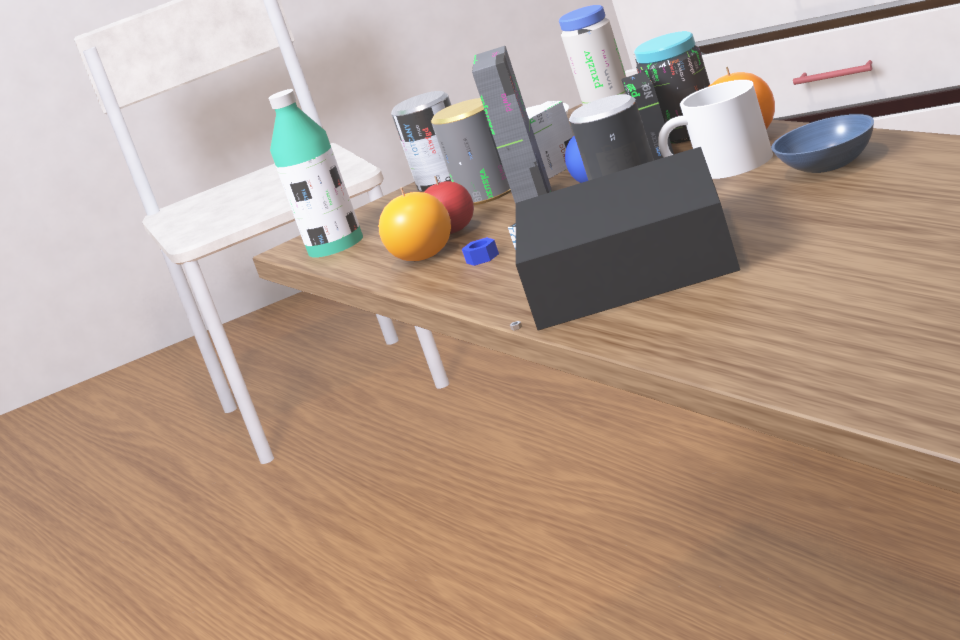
What's the camera depth reading for the nut seen at (480, 251)? Roughly is fine. Say it as you would aloud.
Answer: Seven feet.
What distance is there between the spot at pixel (202, 180) and the nut seen at (480, 251)? Roughly is fine. Say it as you would aloud.
Answer: Nine feet.
What's the z-distance of the can seen at (610, 135) from the camera? Roughly is fine. Say it as you would aloud.
Answer: Seven feet.
does the mug seen at (724, 128) sit further than 5.1 feet away from the lens
True or false?
Answer: True.
camera distance: the spot at pixel (901, 178) less than the spot at pixel (289, 214)? True or false?
Answer: True.
Which is closer to the camera if you compare the spot at pixel (923, 78) and the spot at pixel (202, 180)?
Answer: The spot at pixel (923, 78).
Say which is more distant from the camera: the spot at pixel (444, 630) or the spot at pixel (598, 138).
Answer: The spot at pixel (444, 630).
